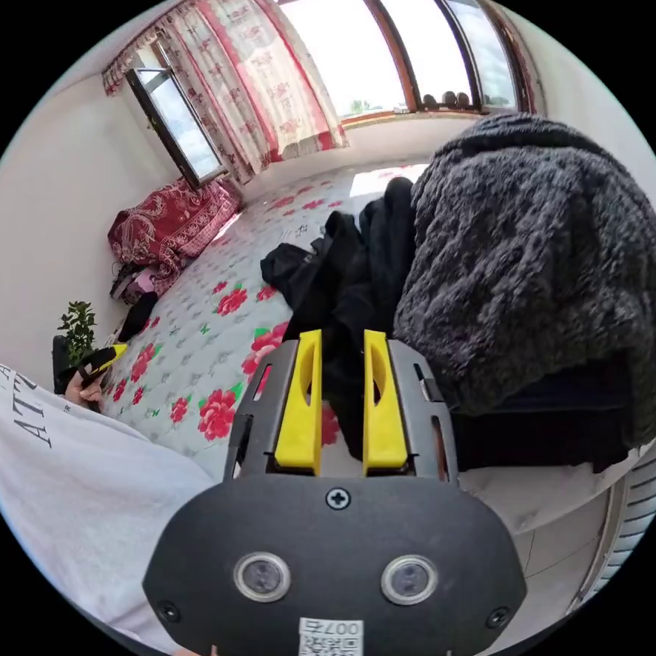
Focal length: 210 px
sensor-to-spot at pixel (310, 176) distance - 5.5 ft
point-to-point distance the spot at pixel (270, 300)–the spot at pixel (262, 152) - 5.7 ft
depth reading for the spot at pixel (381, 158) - 5.0 ft
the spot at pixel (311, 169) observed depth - 5.4 ft
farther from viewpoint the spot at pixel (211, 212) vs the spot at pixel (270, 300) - The spot at pixel (211, 212)
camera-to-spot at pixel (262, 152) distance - 4.8 ft
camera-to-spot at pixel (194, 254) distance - 4.7 ft
